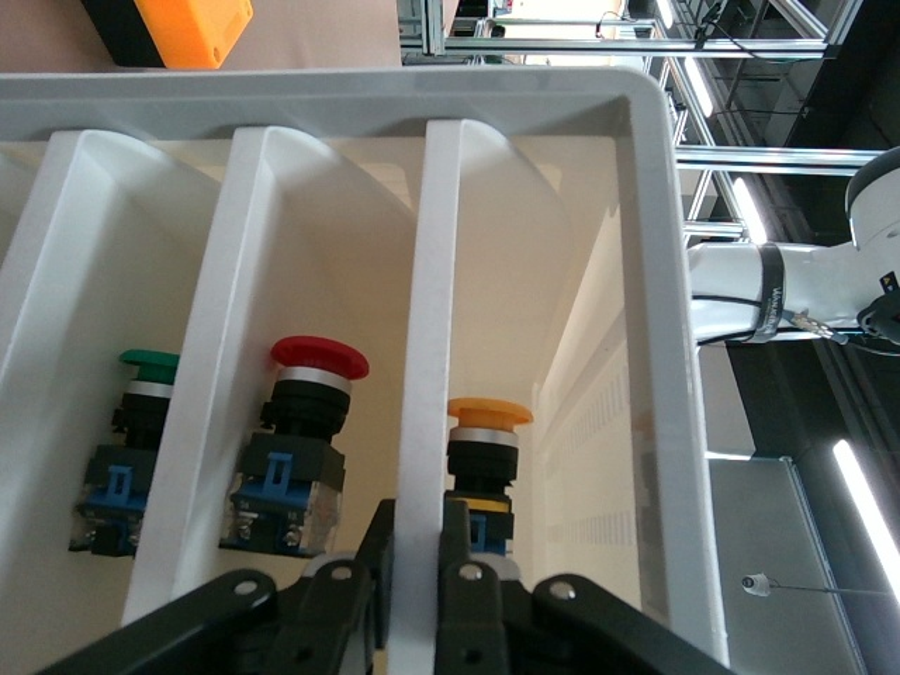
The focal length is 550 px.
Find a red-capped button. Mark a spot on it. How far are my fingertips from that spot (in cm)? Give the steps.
Where the fingertips would meet: pixel (420, 549), depth: about 16.4 cm
Red-capped button: pixel (335, 357), depth: about 21.5 cm
Ahead = object depth - fingertip depth = 21.5 - 16.4 = 5.1 cm
Right of the fingertips: about -3.7 cm
Down from the fingertips: about -5.7 cm
Total distance = sqrt(ahead^2 + right^2 + down^2) = sqrt(5.1^2 + (-3.7)^2 + (-5.7)^2) = 8.5 cm
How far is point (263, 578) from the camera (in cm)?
11.3
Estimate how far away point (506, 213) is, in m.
0.223
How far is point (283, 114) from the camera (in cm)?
18.9
